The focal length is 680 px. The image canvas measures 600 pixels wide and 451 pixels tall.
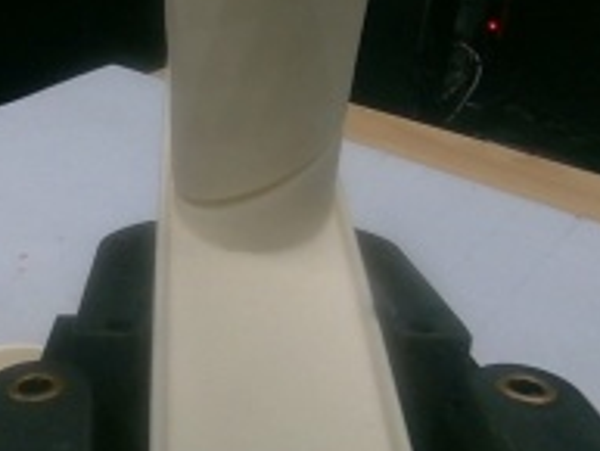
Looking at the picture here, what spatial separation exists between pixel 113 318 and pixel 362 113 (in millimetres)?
495

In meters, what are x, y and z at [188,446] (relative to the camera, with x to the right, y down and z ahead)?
(-0.012, 0.024, 0.071)

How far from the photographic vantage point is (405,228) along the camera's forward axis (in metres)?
0.383

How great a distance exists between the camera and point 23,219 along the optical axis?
37.1 cm

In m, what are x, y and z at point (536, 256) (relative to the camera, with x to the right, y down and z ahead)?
(0.118, 0.016, 0.366)

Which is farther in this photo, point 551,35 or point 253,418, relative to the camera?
point 551,35

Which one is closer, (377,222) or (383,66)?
(377,222)

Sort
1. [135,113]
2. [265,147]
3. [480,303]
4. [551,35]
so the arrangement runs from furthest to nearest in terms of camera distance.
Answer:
[551,35]
[135,113]
[480,303]
[265,147]

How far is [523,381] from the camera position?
0.076 m

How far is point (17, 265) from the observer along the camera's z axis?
33.3cm

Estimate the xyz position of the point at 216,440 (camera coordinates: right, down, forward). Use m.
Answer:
(-0.009, 0.023, 0.072)

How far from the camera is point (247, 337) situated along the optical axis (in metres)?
0.082

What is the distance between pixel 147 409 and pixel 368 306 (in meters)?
0.031

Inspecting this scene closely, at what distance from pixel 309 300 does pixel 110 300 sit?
0.084 ft

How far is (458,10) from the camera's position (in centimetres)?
187.8

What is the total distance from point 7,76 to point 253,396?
3.657 feet

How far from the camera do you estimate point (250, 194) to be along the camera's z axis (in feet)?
0.307

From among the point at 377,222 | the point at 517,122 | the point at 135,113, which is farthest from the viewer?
the point at 517,122

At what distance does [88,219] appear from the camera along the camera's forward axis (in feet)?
1.228

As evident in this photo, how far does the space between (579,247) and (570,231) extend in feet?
0.051

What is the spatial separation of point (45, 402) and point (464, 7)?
77.61 inches

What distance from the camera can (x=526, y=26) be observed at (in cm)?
185.9

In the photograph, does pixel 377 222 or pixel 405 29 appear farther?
pixel 405 29
